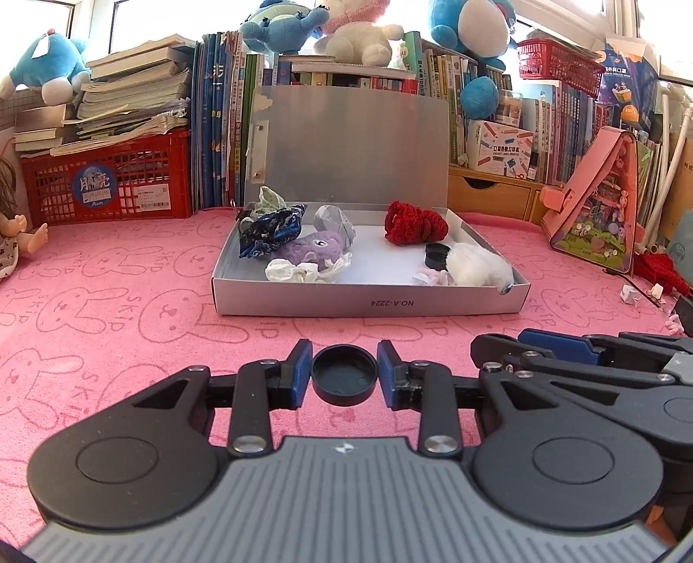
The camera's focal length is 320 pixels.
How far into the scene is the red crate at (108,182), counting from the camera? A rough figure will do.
approximately 42 centimeters
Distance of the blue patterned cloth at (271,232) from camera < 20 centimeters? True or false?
false
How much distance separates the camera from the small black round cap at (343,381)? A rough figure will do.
approximately 14 centimeters
